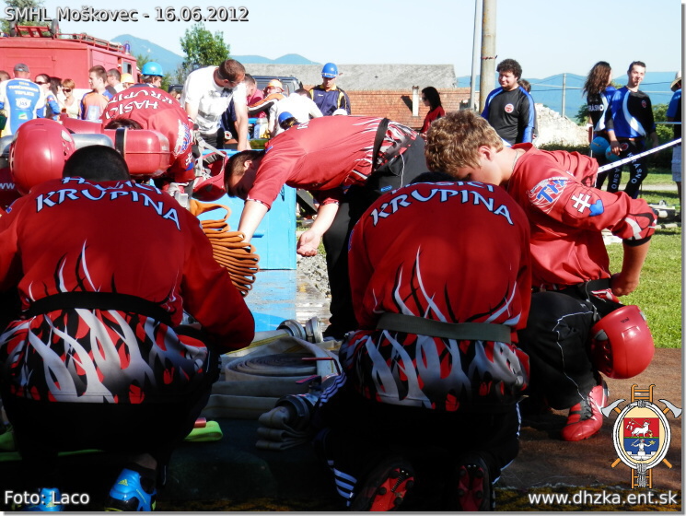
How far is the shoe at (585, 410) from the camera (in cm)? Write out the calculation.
Edges: (603, 381), (583, 440)
Physical size across the line of sight ≈ 20.7 cm
Size in pixels = √((603 − 583)² + (440 − 381)²) = 62 px
Focal length ≈ 1310 px
Depth = focal length × physical size ÷ size in pixels = 1310 × 20.7 ÷ 62 = 437.4 cm
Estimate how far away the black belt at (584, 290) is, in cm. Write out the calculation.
Edges: (558, 291), (610, 286)
Physical size across the line of sight ≈ 18.0 cm
Size in pixels = √((610 − 558)² + (291 − 286)²) = 52 px
Depth = focal length × physical size ÷ size in pixels = 1310 × 18.0 ÷ 52 = 453.5 cm
